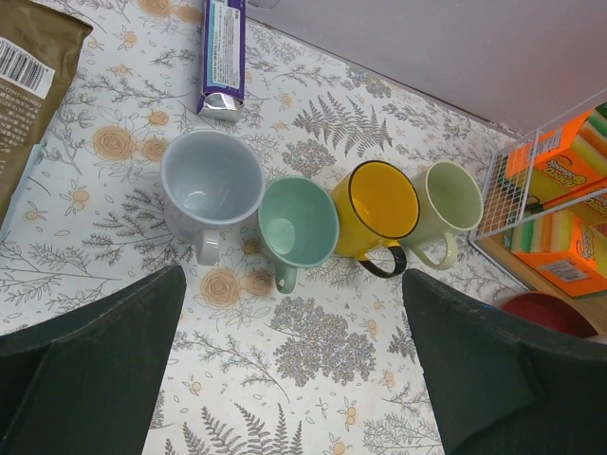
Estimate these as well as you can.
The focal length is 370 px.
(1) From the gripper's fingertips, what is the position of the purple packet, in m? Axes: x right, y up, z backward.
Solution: -0.078, 0.184, -0.252
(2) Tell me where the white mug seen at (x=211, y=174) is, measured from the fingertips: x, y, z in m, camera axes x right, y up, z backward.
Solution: -0.078, 0.071, -0.200
